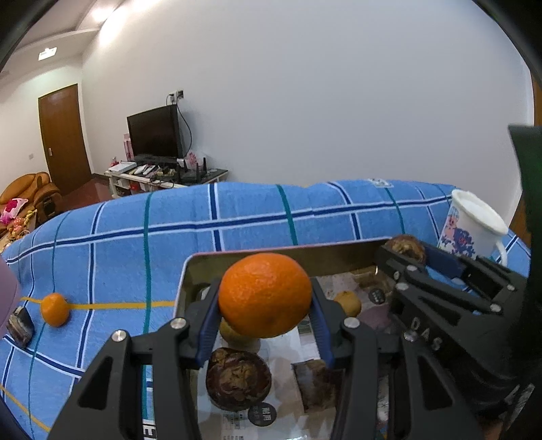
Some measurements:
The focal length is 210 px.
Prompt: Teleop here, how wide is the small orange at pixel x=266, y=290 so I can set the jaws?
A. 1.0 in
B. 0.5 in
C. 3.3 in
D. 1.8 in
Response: D

